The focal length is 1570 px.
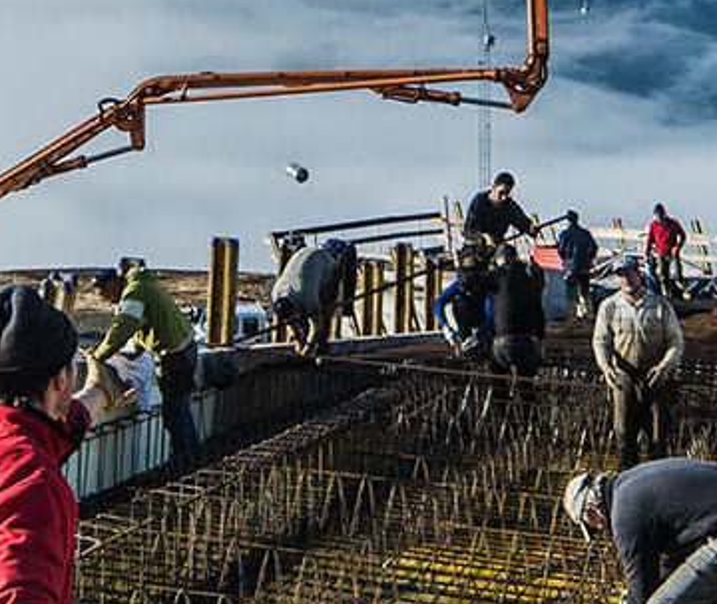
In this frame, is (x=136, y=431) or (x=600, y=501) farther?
(x=136, y=431)

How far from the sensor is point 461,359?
38.1 feet

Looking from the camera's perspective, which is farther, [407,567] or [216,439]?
[216,439]

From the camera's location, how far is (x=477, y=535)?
7.80m

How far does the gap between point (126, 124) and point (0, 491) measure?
8.78 m

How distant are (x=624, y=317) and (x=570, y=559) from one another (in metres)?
1.57

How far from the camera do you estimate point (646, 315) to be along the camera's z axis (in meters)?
8.31

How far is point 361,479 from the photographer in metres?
8.51

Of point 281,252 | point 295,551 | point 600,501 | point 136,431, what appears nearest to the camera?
point 600,501

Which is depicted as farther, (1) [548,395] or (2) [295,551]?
(1) [548,395]

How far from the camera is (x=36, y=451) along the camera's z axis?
2.74 m

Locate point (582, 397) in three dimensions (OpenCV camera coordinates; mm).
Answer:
(1487, 627, 10774)

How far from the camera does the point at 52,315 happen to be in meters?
2.83

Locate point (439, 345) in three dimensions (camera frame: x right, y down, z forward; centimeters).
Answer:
(64, 35, 1289)

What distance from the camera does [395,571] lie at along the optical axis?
7.03 metres

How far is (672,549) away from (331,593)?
197cm

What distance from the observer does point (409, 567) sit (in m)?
7.21

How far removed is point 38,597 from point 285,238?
34.8ft

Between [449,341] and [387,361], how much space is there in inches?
28.8

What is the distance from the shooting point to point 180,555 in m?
7.38

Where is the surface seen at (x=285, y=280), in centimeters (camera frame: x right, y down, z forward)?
(-49, -15, 1062)

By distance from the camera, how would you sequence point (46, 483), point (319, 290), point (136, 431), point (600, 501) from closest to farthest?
point (46, 483) → point (600, 501) → point (136, 431) → point (319, 290)

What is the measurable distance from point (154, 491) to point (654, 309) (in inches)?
110
